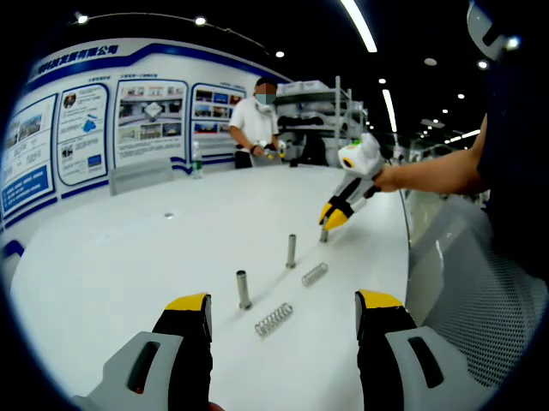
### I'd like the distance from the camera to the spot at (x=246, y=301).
roughly 7.9 in

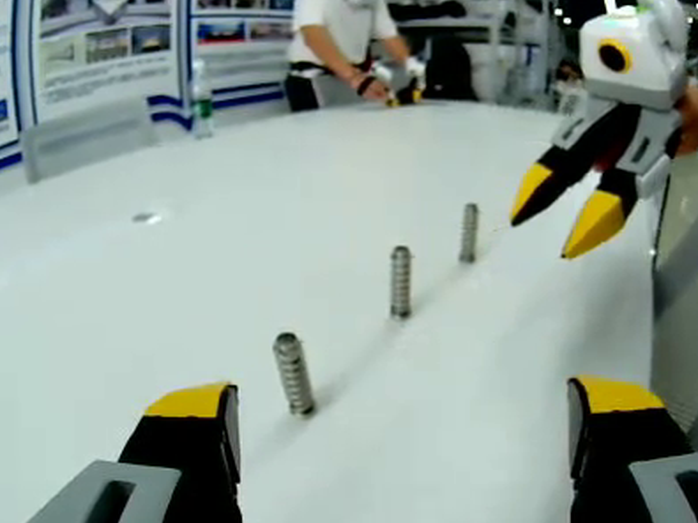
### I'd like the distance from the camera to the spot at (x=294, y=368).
roughly 7.5 in

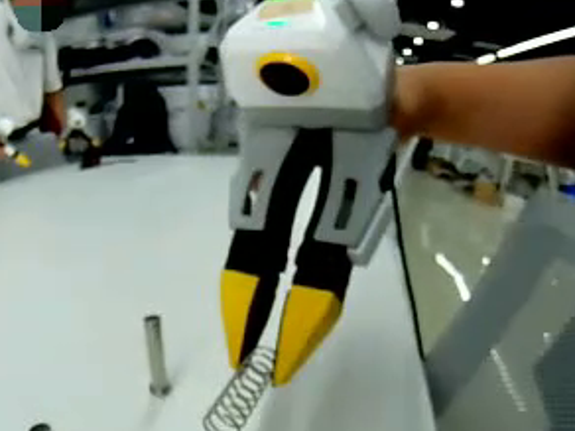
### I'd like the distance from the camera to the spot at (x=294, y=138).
roughly 8.4 in

